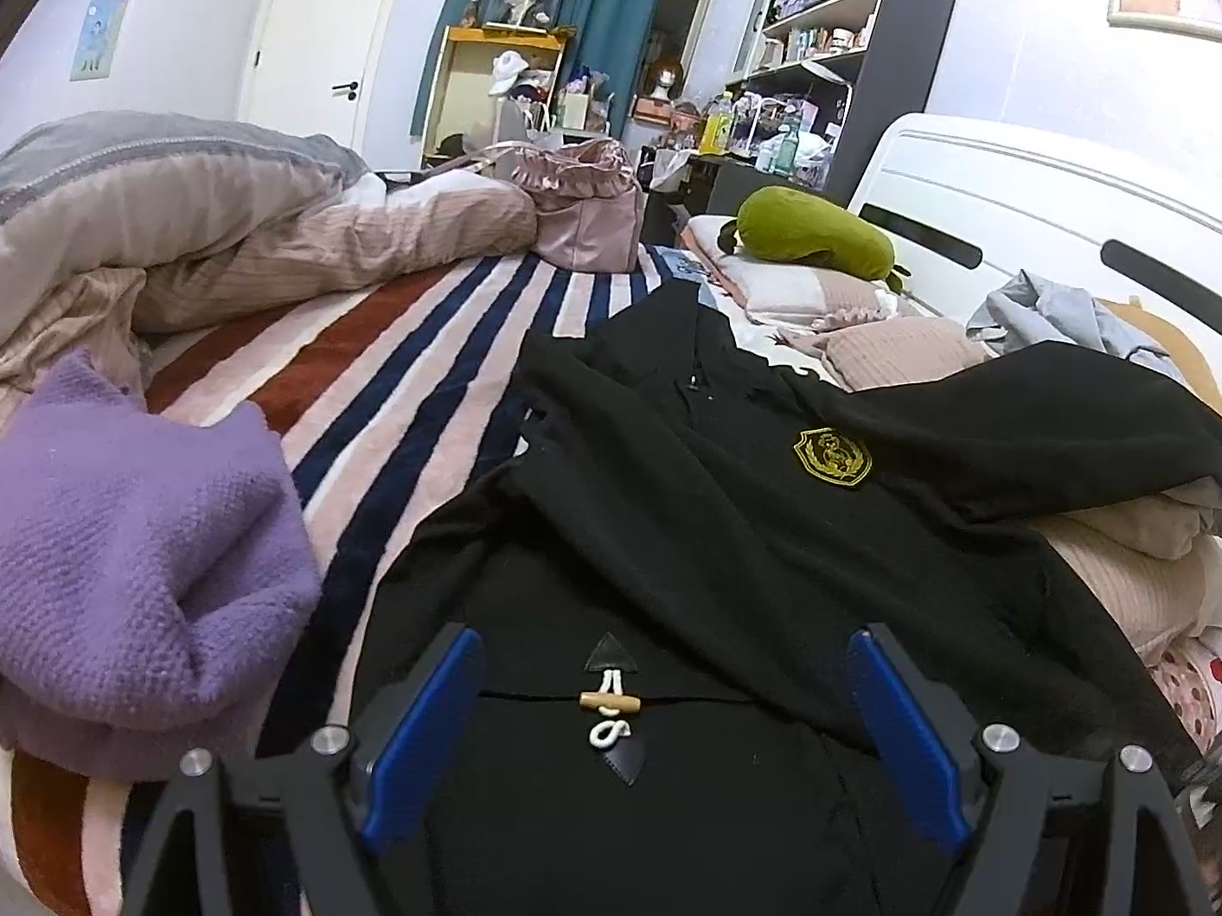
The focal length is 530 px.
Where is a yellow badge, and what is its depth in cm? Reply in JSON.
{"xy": [834, 458], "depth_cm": 52.9}
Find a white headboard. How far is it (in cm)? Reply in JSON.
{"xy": [973, 203], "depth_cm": 92.9}
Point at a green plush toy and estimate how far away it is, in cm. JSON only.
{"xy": [781, 223], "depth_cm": 97.9}
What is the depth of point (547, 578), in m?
0.31
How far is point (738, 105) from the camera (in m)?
2.06
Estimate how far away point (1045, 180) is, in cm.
73.2
